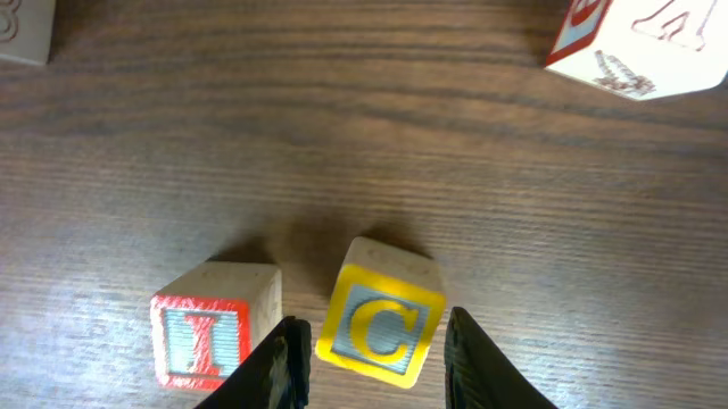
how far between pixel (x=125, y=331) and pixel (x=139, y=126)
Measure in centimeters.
approx 8.0 cm
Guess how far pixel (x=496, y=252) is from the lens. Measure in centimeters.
It's roughly 12.6 cm from the lens.
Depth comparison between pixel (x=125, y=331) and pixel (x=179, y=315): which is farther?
That would be pixel (x=125, y=331).
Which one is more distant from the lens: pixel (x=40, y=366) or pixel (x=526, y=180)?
My answer is pixel (x=40, y=366).
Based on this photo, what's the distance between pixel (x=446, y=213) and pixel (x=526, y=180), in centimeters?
Best guess: 2.8 cm.
